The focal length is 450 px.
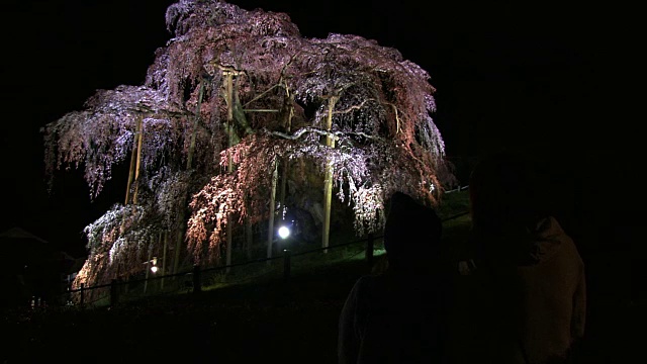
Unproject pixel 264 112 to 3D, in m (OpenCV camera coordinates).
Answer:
(-1.89, -2.21, 14.53)

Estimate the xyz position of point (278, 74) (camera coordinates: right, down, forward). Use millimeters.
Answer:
(-1275, -3053, 12883)

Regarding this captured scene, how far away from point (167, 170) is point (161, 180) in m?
0.50

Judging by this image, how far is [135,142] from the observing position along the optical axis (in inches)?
483

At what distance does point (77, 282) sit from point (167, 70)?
6040 millimetres

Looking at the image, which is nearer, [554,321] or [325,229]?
[554,321]

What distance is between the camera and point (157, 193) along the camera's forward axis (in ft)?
39.6

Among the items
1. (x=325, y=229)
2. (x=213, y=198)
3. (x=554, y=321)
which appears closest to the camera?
(x=554, y=321)

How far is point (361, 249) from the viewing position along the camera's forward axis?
12.9 meters

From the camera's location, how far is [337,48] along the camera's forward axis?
11.3m

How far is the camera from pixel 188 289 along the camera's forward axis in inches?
442

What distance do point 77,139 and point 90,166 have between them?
894 millimetres

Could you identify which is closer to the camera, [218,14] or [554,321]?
[554,321]

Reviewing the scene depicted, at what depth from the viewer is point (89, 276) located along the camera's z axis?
38.3 ft

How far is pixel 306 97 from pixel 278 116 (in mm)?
1641

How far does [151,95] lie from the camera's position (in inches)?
481

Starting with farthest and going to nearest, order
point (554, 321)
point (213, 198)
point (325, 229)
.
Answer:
point (325, 229) → point (213, 198) → point (554, 321)

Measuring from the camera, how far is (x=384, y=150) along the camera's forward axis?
37.0 ft

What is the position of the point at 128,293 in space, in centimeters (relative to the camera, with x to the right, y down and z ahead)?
(-568, 326, 1327)

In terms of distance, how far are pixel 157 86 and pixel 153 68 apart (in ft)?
2.08

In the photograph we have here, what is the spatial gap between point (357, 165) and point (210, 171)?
13.9 feet

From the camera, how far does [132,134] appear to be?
496 inches

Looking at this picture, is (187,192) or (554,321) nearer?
(554,321)
